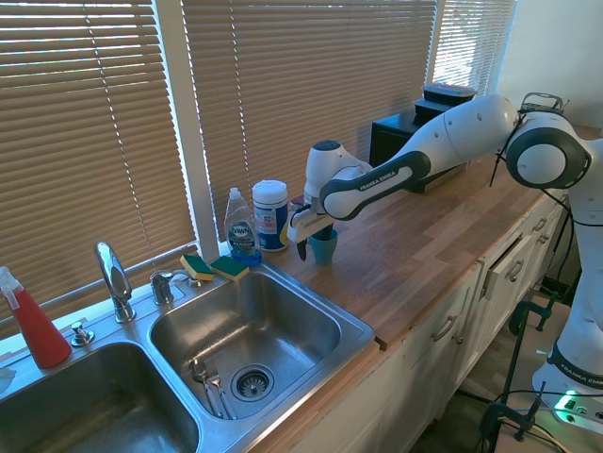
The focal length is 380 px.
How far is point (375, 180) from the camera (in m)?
0.786
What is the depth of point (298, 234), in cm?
98.7
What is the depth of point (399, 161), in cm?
75.6
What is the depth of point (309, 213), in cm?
98.6
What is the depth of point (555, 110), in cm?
71.6
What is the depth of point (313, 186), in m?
0.949
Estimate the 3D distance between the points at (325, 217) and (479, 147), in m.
0.443
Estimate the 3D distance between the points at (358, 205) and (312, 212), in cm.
19.1
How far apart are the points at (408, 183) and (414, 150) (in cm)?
6.6
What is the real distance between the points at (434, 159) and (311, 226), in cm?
37.9
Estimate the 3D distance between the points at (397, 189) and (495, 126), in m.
0.207
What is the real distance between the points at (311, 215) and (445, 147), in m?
0.379
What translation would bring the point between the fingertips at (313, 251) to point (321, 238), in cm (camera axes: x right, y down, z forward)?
2.6, -3.9, 1.1
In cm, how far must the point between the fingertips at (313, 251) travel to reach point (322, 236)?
5.3
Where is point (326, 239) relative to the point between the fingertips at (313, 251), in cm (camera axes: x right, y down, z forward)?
3.9, -3.6, -0.3
